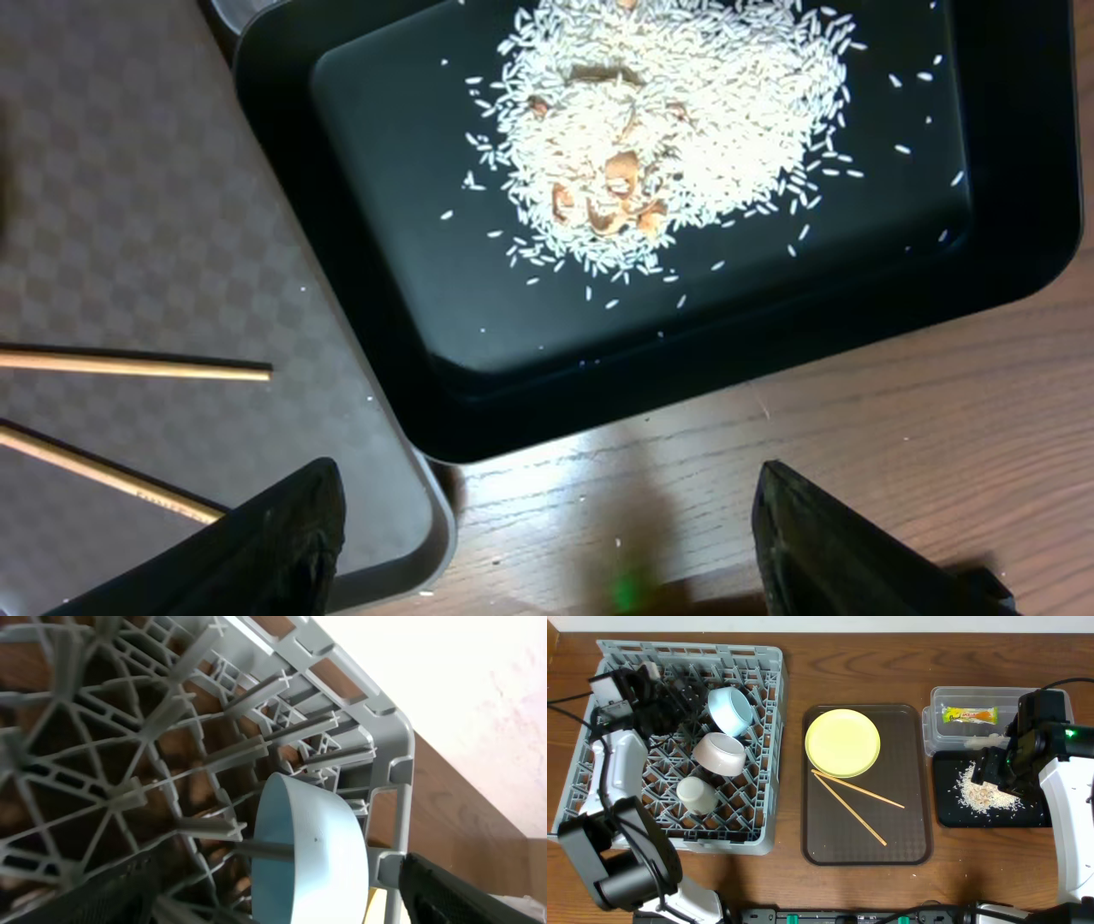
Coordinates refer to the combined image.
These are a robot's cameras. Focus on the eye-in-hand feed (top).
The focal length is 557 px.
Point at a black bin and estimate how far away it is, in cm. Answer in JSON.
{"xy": [427, 386], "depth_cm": 26.6}
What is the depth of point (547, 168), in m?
0.235
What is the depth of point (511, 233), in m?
0.247
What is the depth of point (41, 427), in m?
0.284
